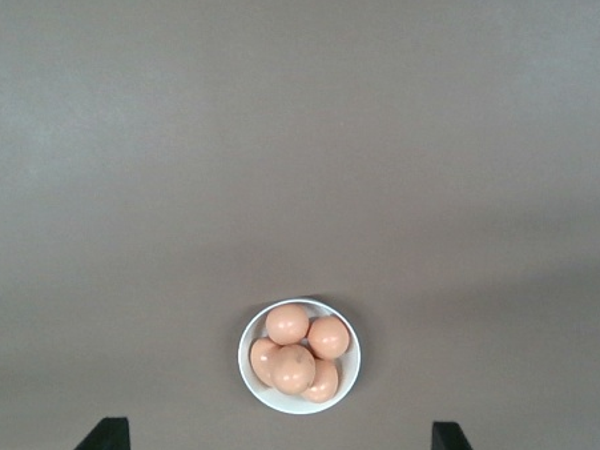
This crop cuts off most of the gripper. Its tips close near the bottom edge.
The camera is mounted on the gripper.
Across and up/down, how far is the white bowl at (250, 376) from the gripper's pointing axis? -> Left by 5.4 centimeters / down by 11.1 centimeters.
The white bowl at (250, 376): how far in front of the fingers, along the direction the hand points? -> 33.9 centimeters.
